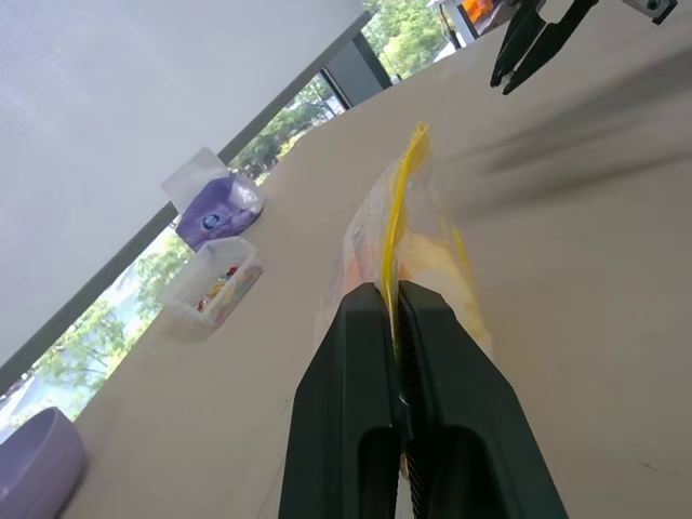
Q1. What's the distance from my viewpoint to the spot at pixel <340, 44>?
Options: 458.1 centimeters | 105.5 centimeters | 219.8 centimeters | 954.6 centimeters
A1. 105.5 centimeters

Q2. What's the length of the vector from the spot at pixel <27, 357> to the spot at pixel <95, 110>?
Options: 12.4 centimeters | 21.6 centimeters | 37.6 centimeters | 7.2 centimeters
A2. 37.6 centimeters

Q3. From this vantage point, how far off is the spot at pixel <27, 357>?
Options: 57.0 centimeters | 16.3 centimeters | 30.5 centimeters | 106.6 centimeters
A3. 57.0 centimeters

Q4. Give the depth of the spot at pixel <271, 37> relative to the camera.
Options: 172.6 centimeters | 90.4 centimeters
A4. 90.4 centimeters

